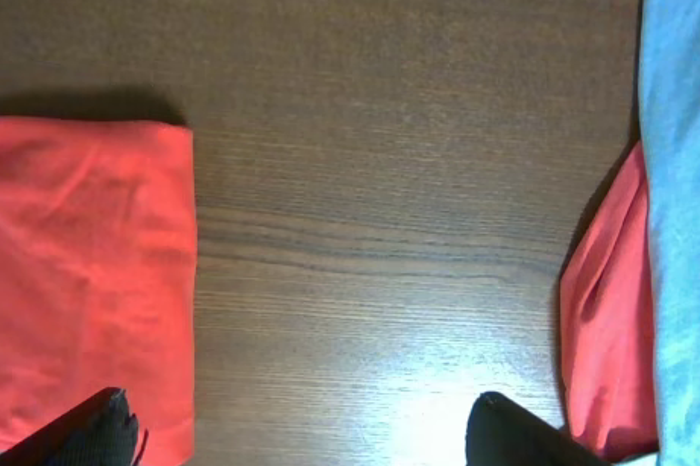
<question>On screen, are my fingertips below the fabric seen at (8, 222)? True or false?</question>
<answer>True.</answer>
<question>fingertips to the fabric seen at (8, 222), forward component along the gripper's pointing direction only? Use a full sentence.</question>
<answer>Only counting the approach direction, the fabric seen at (8, 222) is forward of the fingertip plane by 0.154 meters.</answer>
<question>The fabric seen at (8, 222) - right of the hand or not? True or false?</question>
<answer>false</answer>
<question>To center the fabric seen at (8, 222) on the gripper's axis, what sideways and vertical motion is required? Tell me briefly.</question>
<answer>It's 0.147 meters to the left and 0.025 meters down.</answer>
